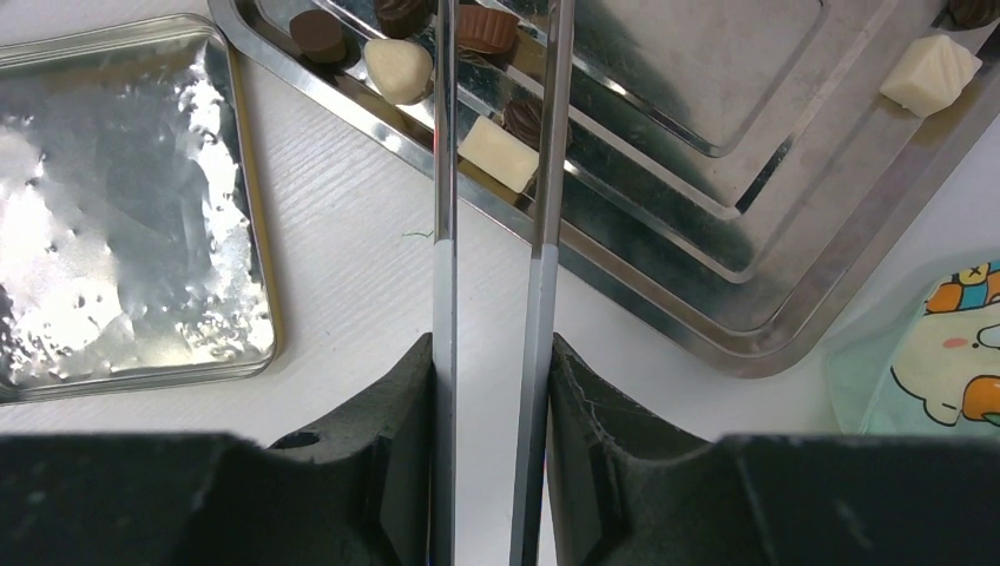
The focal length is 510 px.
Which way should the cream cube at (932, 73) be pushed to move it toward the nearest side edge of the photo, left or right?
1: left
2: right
2

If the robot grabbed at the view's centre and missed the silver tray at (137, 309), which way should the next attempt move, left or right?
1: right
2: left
2

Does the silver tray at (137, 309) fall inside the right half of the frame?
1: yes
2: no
2

